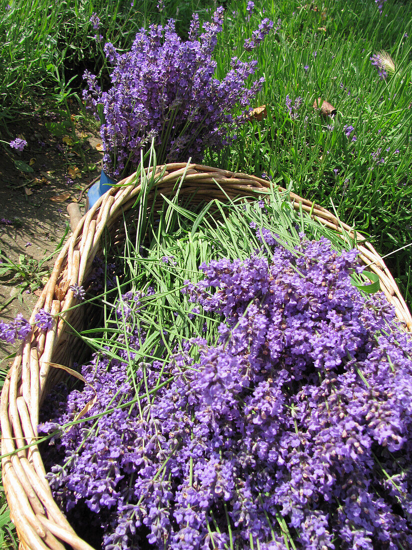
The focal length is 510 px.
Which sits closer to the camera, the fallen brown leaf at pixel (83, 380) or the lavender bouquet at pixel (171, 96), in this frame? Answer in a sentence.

In the comparison between the fallen brown leaf at pixel (83, 380) and the lavender bouquet at pixel (171, 96), the closer to the camera is the fallen brown leaf.

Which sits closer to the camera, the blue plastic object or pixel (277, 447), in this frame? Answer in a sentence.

In the comparison between the blue plastic object and pixel (277, 447), the closer to the camera is pixel (277, 447).

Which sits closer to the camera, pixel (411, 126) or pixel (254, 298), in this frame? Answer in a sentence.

In the comparison between pixel (411, 126) and pixel (254, 298), the closer to the camera is pixel (254, 298).

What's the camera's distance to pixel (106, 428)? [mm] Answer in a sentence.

Judging by eye, pixel (106, 428) is 535 millimeters from the camera.

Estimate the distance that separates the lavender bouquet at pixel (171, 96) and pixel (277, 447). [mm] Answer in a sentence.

The segment joining the lavender bouquet at pixel (171, 96) and pixel (277, 447) has a length of 499 millimeters.

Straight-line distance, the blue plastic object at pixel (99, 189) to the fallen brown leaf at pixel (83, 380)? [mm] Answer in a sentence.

The actual distance between the blue plastic object at pixel (99, 189) and the fallen brown leaf at pixel (83, 380) is close to 355 millimeters.

